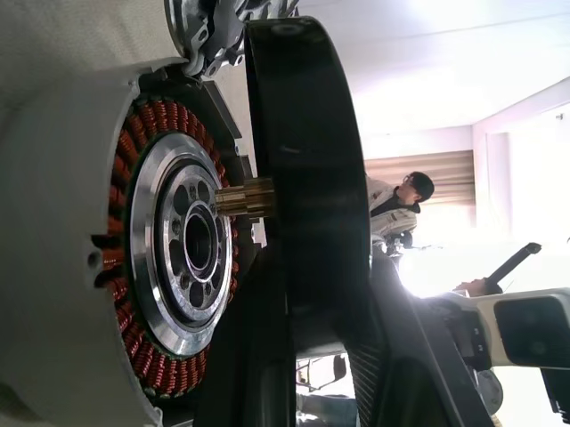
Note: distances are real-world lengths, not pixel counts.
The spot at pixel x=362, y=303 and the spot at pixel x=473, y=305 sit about 0.200 m from each other.
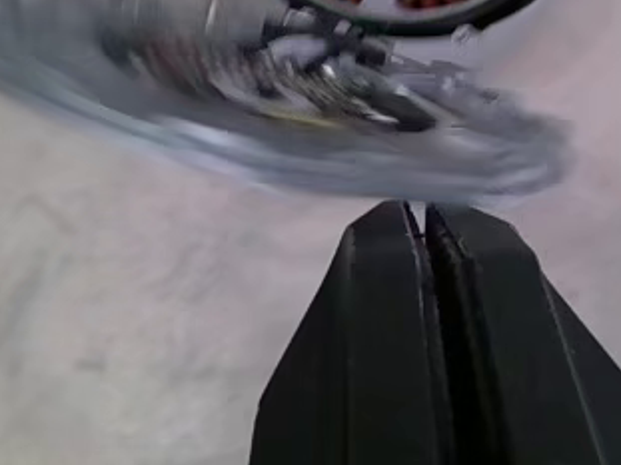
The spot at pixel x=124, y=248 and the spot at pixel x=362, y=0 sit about 0.082 m from each other.
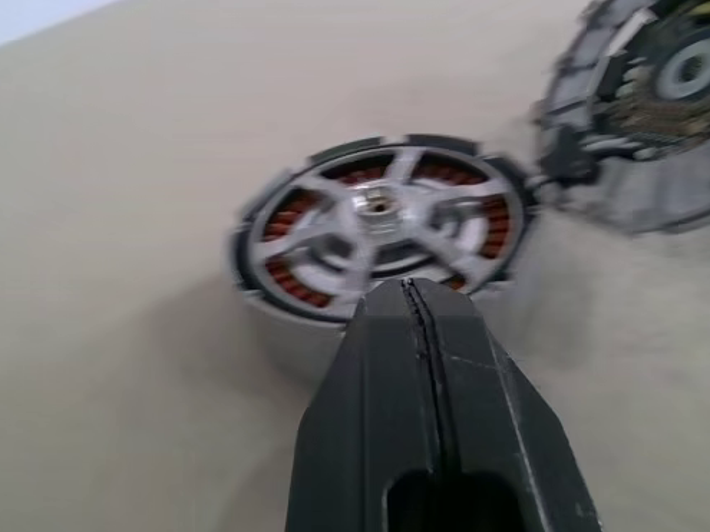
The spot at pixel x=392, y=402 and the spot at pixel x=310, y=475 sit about 0.012 m from each other.
